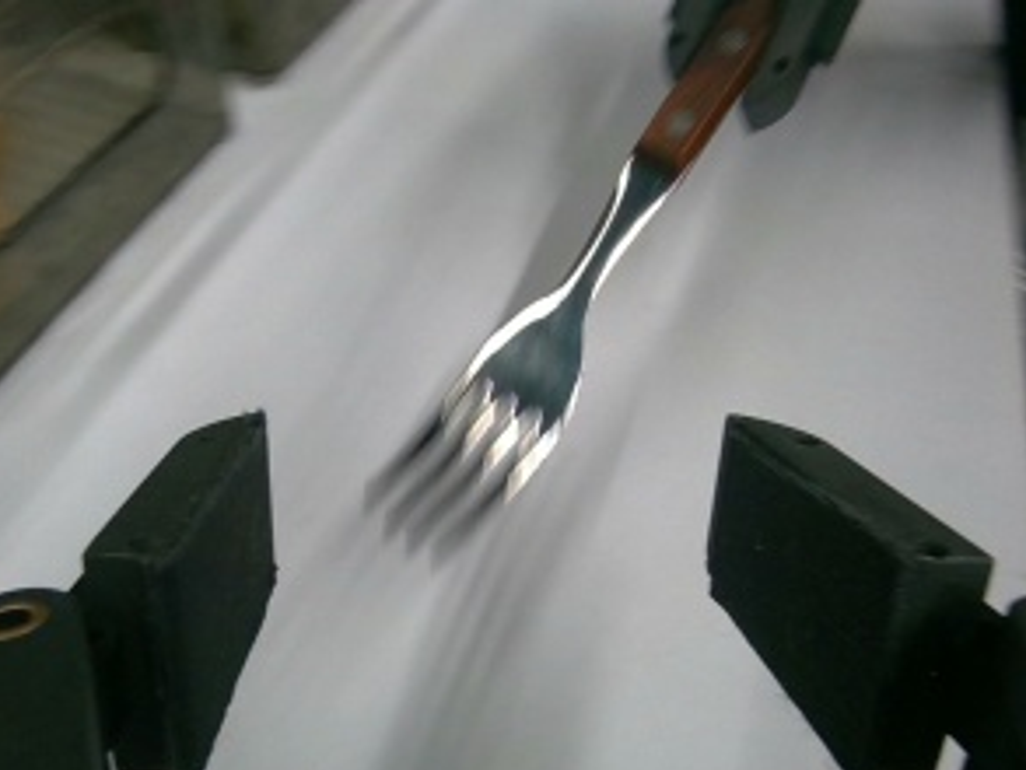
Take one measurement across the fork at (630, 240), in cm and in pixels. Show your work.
Actual span ≈ 13.7 cm
Edge pixels: (432, 513), (758, 66)
Apparent span = sqrt((758 - 432)^2 + (513 - 66)^2) = 553 px
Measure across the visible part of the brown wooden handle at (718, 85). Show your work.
Actual span ≈ 1.4 cm
Edge pixels: (689, 67), (736, 97)
Apparent span = sqrt((736 - 689)^2 + (97 - 67)^2) = 56 px
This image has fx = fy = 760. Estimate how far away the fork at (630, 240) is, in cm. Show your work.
Depth = focal length * actual span / apparent span = 760 * 13.7 / 553 = 18.8 cm
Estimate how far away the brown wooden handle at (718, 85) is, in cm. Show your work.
Depth = focal length * actual span / apparent span = 760 * 1.4 / 56 = 19.0 cm
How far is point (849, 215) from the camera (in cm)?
25.7
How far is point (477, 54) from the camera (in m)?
0.305
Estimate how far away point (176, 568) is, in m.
0.069
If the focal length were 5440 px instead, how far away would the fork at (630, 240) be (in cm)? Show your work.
Depth = focal length * actual span / apparent span = 5440 * 13.7 / 553 = 134.8 cm
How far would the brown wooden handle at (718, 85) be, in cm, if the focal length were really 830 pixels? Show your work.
Depth = focal length * actual span / apparent span = 830 * 1.4 / 56 = 20.8 cm
